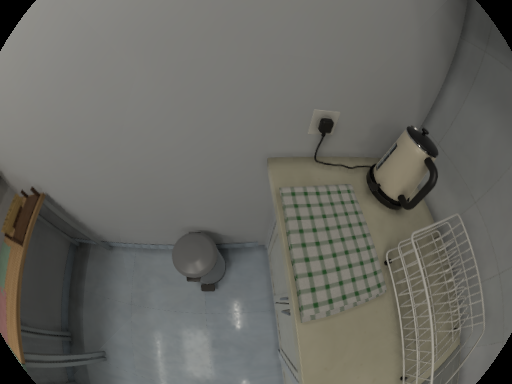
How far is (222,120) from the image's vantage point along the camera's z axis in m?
0.410

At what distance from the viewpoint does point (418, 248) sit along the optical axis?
1.079 ft

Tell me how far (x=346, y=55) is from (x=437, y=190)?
54.8 cm

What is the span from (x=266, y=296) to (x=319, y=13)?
1.320 meters

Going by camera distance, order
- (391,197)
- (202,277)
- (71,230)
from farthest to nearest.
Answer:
(71,230)
(202,277)
(391,197)

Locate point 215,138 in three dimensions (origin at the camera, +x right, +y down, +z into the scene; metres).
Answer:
(-0.110, -0.145, 0.454)

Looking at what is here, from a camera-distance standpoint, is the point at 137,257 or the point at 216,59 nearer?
the point at 216,59

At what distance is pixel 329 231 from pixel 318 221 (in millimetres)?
37

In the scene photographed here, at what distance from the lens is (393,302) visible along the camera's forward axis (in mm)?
276

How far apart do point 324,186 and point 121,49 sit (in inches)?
23.92

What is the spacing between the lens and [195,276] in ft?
2.479

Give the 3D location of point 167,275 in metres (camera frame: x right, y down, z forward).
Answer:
(-0.635, 0.599, 1.056)

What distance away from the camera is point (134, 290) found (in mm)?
951

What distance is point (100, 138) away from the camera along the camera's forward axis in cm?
36.9

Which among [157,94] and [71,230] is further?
[71,230]

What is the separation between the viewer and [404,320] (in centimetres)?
24.1

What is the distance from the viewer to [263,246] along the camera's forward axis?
48.13 inches

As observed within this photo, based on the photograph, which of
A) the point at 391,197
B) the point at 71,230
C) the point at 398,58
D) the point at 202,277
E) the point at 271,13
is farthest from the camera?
the point at 71,230

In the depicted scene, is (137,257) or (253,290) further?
(137,257)

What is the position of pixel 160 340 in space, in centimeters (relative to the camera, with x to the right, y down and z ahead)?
(-64.9, 101.0, 76.6)

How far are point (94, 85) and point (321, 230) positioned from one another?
670 mm

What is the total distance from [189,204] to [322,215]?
53.4 cm

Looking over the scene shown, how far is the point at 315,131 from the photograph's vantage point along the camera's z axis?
1.512 ft
